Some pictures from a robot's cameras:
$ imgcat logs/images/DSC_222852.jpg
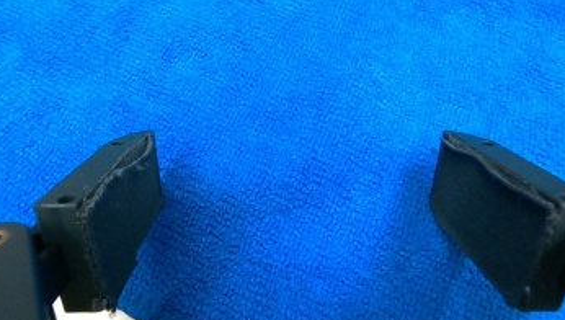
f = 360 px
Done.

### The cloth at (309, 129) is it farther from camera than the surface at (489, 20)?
no

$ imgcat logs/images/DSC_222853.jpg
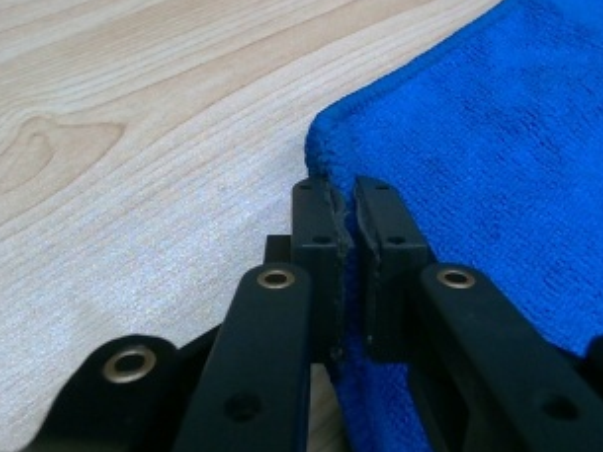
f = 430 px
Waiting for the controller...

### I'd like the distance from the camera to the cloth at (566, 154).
The image puts the cloth at (566, 154) at a depth of 117 mm.

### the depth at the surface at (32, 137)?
From the lens, the surface at (32, 137) is about 122 mm away.

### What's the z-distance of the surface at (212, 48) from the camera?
The surface at (212, 48) appears at a camera distance of 140 mm.

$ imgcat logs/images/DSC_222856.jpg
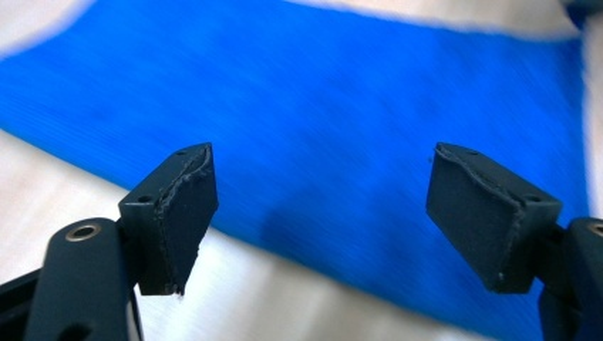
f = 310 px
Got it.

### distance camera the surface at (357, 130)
From where the picture was taken, the surface at (357, 130) is about 150 mm away.

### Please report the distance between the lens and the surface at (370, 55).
The camera sees the surface at (370, 55) at a depth of 171 mm.

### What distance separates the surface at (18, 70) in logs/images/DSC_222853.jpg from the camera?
The depth of the surface at (18, 70) in logs/images/DSC_222853.jpg is 132 mm.

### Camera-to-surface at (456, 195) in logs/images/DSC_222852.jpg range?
From the lens, the surface at (456, 195) in logs/images/DSC_222852.jpg is about 96 mm away.

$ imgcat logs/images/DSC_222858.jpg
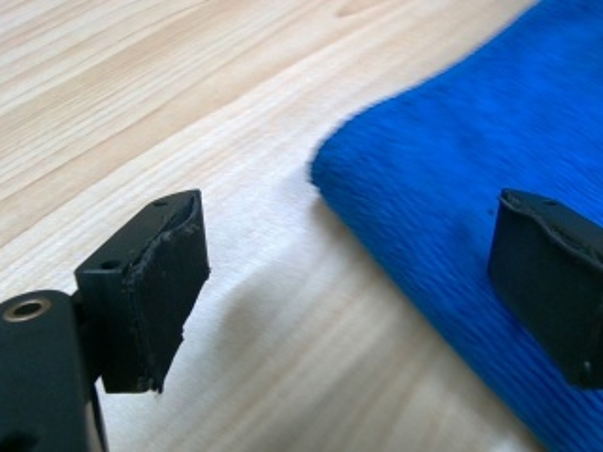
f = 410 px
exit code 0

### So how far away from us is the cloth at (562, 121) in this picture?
Along the camera's viewing axis, the cloth at (562, 121) is 137 mm out.

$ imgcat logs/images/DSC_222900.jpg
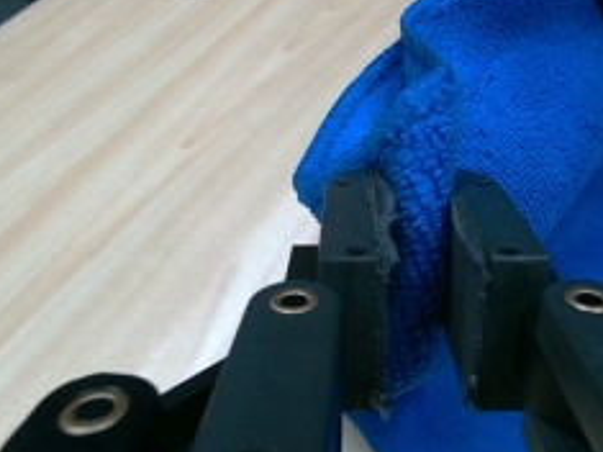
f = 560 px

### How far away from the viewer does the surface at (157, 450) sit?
The distance between the lens and the surface at (157, 450) is 64 mm.

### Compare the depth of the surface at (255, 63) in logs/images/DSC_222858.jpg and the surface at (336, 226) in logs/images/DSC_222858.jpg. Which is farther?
Of the surface at (255, 63) in logs/images/DSC_222858.jpg and the surface at (336, 226) in logs/images/DSC_222858.jpg, the one farther from the camera is the surface at (255, 63) in logs/images/DSC_222858.jpg.

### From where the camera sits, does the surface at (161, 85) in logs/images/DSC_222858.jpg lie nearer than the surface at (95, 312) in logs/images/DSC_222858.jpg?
no

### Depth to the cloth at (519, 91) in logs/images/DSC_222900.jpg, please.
The distance between the camera and the cloth at (519, 91) in logs/images/DSC_222900.jpg comes out to 123 mm.

